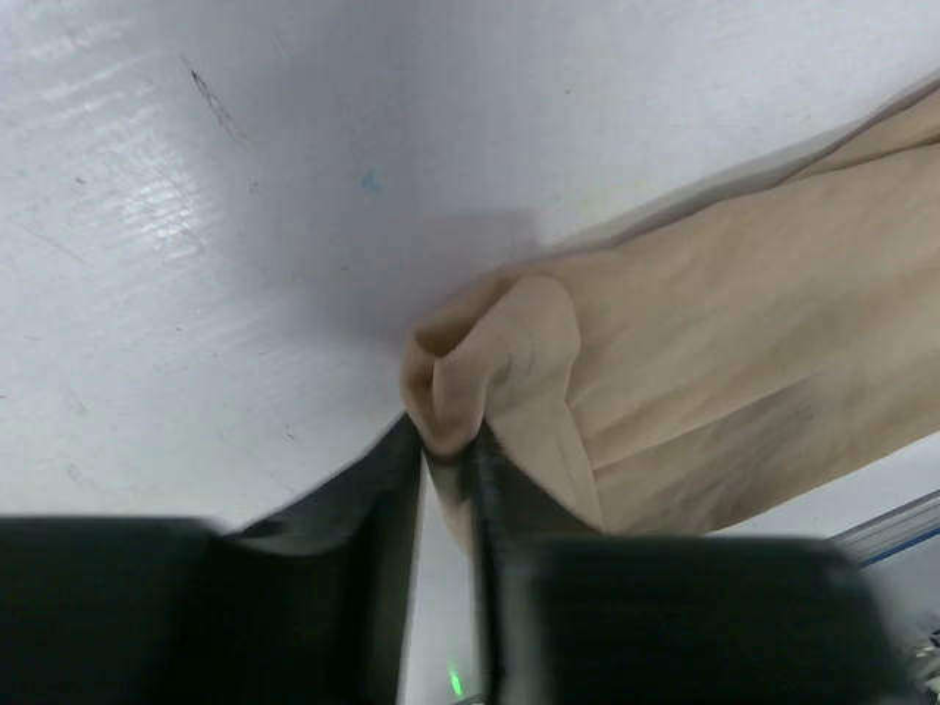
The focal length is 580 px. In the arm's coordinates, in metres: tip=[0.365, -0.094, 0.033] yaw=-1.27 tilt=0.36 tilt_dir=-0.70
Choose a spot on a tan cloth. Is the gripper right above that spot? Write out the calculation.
Tan cloth: at (680, 378)
Going straight down, the gripper lands at: (445, 424)
Error right in the image: about 0.088 m
Error up in the image: about -0.021 m (measured parallel to the ground, though from here the point appears above the landing spot)
Image right, in the arm's axes = (cos(yaw), sin(yaw)) = (cos(-1.27), sin(-1.27)) = (0.296, -0.955)
Image up, in the arm's axes = (-sin(yaw), cos(yaw)) = (0.955, 0.296)
Move = error right * image right + error up * image up = 0.088 * (0.296, -0.955) + (-0.021) * (0.955, 0.296) = (0.006, -0.090) m
Target = tip + move = (0.365, -0.094) + (0.006, -0.090) = (0.371, -0.184) m
Distance to move = sqrt(0.006^2 + (-0.090)^2) = 0.090 m
Lined up (within 0.02 m)? 0.090 >= 0.02, so no
